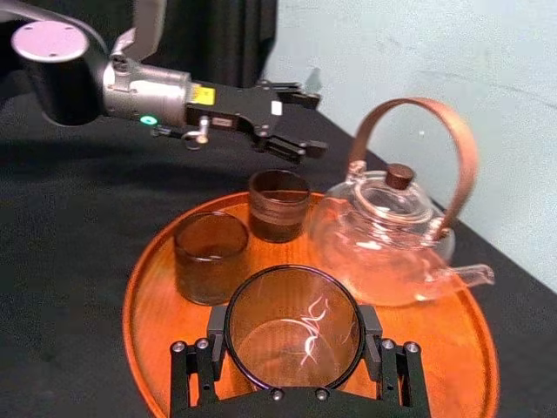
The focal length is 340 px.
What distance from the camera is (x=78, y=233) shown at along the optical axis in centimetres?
37.0

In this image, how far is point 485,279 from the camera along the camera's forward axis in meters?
0.27

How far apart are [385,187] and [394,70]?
0.34 meters

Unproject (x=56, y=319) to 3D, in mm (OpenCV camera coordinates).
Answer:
(-188, 88, 284)

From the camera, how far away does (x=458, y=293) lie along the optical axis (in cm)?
36.0

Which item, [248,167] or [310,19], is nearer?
[248,167]

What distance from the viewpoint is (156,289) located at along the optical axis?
318 millimetres

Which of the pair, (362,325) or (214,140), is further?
(214,140)

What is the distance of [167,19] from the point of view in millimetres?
898

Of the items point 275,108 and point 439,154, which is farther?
point 439,154

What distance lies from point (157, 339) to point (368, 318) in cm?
18.7

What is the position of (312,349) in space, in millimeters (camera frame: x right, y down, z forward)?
(18, 76, 192)

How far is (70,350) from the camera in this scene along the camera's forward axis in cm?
26.4

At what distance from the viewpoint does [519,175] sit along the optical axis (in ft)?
1.38

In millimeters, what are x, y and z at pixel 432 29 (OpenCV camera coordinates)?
(222, -271, 497)

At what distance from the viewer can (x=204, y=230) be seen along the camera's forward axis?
1.096ft

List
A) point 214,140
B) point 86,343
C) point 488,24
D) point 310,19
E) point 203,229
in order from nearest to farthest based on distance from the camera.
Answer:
point 86,343
point 203,229
point 488,24
point 214,140
point 310,19

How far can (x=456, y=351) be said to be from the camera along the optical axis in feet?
1.00

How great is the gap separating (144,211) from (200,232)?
12.4 centimetres

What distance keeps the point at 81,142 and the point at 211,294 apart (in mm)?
389

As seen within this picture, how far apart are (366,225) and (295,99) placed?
0.18 metres

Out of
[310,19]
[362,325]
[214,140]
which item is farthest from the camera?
[310,19]

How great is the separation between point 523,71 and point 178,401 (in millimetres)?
483
